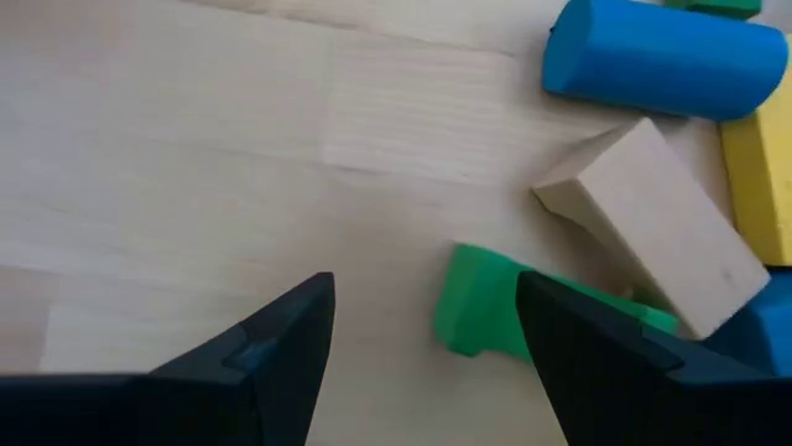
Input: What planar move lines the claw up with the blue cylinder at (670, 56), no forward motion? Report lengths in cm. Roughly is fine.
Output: Right 7 cm, then up 6 cm.
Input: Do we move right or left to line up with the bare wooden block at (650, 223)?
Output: Right.
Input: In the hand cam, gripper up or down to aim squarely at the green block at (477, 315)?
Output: Down.
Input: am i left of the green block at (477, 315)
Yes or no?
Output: Yes.
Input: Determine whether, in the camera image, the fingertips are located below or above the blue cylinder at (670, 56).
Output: Below.
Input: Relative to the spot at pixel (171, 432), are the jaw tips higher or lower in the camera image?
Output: Higher.
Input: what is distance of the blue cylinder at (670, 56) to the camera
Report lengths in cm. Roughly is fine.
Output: 12 cm.
